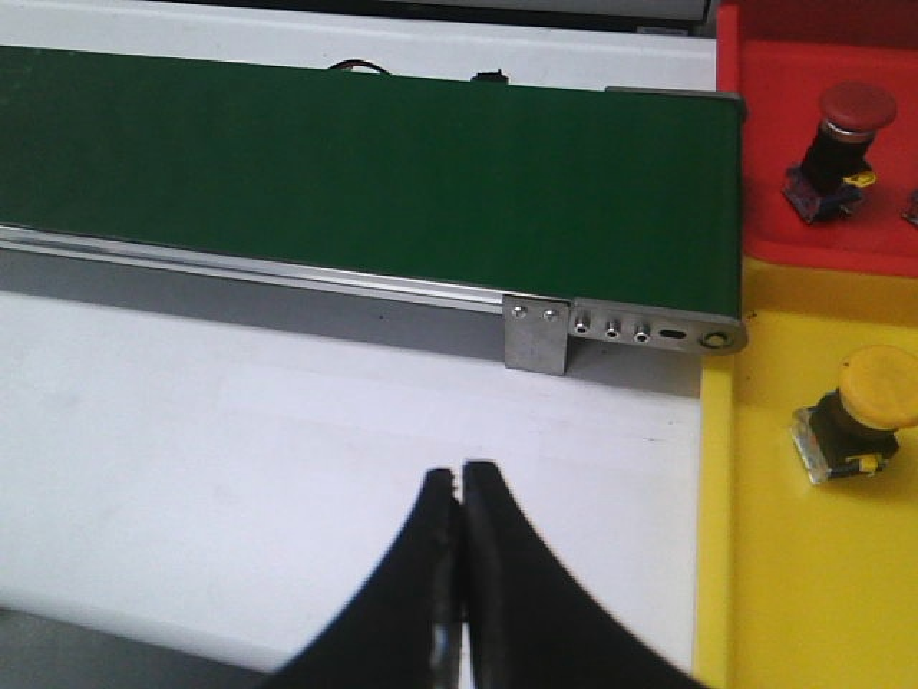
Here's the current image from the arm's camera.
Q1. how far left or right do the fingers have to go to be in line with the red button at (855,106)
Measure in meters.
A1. right by 0.207m

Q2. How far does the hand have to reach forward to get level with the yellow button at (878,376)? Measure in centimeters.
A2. 17.1cm

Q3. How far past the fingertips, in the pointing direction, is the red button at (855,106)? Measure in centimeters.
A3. 29.7cm

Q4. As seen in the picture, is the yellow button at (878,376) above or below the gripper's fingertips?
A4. above

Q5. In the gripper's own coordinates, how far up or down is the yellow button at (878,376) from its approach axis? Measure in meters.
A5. down by 0.051m

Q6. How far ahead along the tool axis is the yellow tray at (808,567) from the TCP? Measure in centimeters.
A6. 17.1cm

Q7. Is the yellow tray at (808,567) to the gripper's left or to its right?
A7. right

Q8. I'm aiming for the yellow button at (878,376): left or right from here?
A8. right

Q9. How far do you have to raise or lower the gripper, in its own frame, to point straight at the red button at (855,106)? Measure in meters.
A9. up by 0.048m

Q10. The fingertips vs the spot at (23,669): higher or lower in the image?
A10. higher

